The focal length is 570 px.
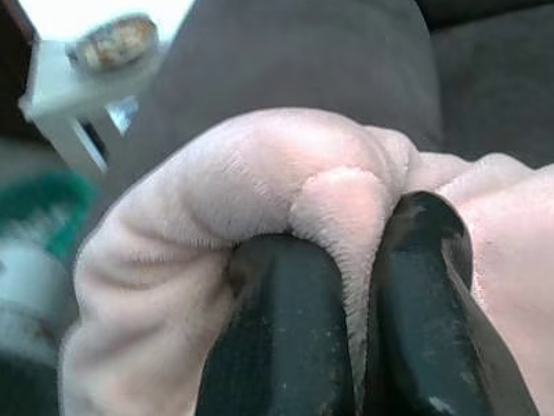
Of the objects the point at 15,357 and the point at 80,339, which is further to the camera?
the point at 15,357

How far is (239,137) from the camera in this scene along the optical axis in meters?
0.084

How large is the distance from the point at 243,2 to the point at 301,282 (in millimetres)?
513

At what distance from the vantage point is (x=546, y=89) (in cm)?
50.9

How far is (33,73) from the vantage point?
102.0 cm

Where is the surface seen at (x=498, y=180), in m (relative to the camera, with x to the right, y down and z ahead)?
(0.047, -0.006, 0.116)

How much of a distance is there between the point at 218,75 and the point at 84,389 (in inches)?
13.94

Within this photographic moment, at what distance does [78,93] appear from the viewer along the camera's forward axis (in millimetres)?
941

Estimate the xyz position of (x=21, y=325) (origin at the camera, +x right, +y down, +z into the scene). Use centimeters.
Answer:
(-18.8, 8.7, 42.2)

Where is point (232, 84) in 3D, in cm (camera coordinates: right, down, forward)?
(-3.3, -9.3, 42.2)

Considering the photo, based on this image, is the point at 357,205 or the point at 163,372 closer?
the point at 357,205

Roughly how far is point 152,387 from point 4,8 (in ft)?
3.910

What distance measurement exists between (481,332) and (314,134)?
0.116ft

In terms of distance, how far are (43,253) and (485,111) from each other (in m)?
0.466

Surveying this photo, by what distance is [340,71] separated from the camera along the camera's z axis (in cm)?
44.2

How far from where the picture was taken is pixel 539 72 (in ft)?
1.737

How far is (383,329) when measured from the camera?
0.064 meters

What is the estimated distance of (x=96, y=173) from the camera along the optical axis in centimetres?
104.8

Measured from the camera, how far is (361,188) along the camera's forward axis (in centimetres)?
7.7

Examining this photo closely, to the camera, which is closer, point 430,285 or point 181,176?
point 430,285

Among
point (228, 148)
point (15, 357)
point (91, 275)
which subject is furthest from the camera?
point (15, 357)

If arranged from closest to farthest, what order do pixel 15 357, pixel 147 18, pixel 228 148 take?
pixel 228 148
pixel 15 357
pixel 147 18
